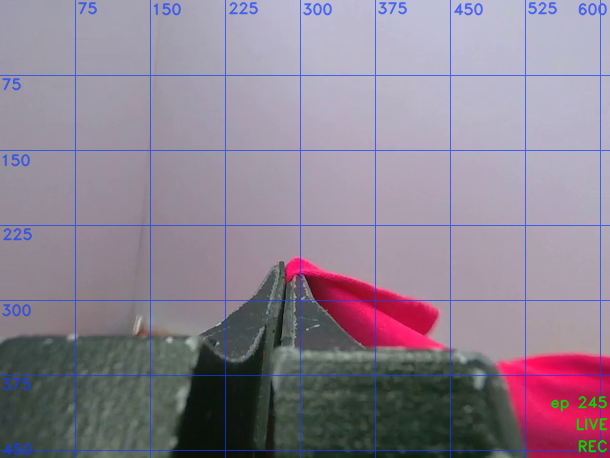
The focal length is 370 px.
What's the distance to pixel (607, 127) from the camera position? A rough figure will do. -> roughly 50 centimetres
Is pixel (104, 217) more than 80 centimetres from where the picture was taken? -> no
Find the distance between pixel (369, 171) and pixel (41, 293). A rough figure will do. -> roughly 45 centimetres
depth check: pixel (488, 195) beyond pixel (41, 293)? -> yes
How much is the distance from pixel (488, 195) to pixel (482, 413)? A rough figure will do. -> roughly 59 centimetres
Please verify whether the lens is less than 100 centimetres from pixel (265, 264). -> yes
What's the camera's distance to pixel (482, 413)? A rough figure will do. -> roughly 3 centimetres
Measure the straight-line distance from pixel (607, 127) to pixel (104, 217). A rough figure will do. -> roughly 70 centimetres
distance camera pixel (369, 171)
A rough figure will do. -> roughly 56 centimetres
